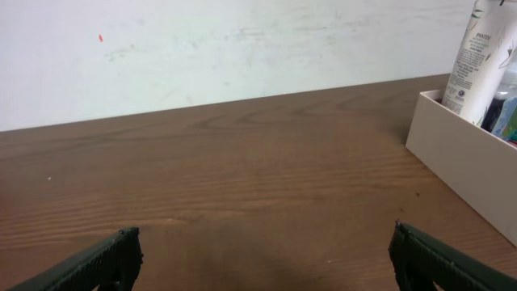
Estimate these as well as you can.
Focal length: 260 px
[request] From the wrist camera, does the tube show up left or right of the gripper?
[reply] Right.
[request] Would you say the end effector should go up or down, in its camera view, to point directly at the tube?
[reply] Up.
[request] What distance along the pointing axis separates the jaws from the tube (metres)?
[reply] 0.228 m.
